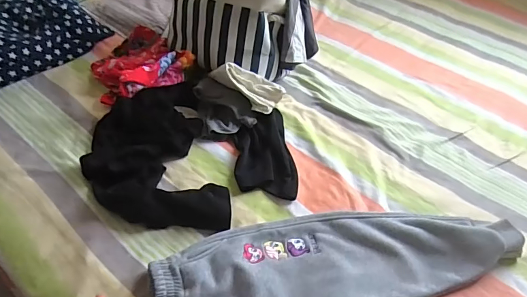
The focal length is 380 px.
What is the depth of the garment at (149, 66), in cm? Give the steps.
Endpoints: (100, 82), (190, 52)
Real size ≈ 23.5 cm
Apparent size = √((190 - 100)² + (82 - 52)²) = 95 px
Depth = focal length · real size / apparent size = 380 · 23.5 / 95 = 94.0 cm
